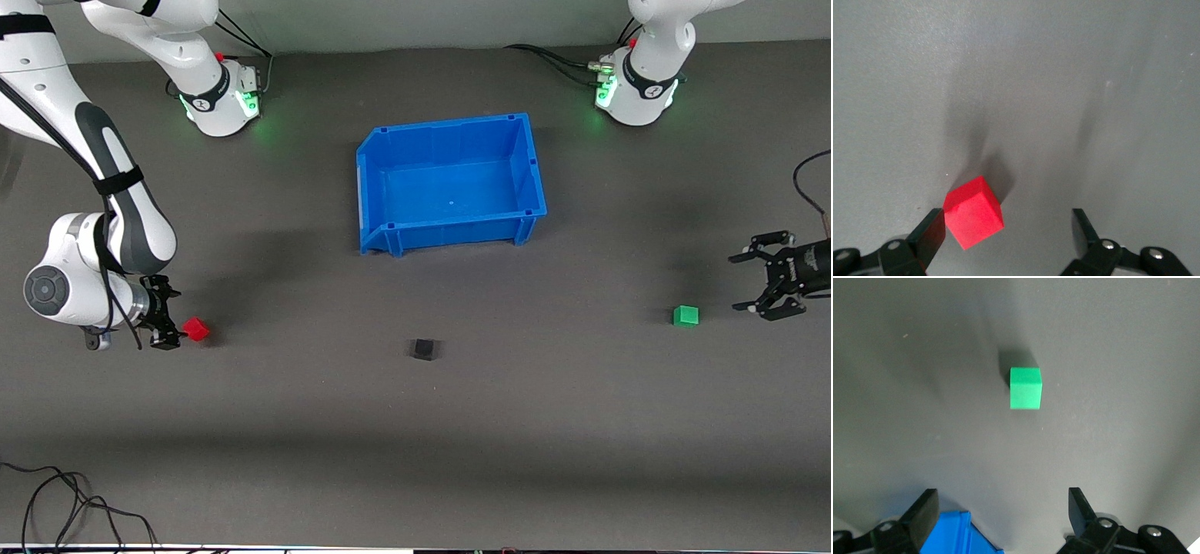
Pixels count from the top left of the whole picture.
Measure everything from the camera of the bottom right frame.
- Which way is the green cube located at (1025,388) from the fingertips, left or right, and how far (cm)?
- 1.8 centimeters right
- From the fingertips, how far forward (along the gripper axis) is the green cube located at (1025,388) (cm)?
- 8.4 centimeters
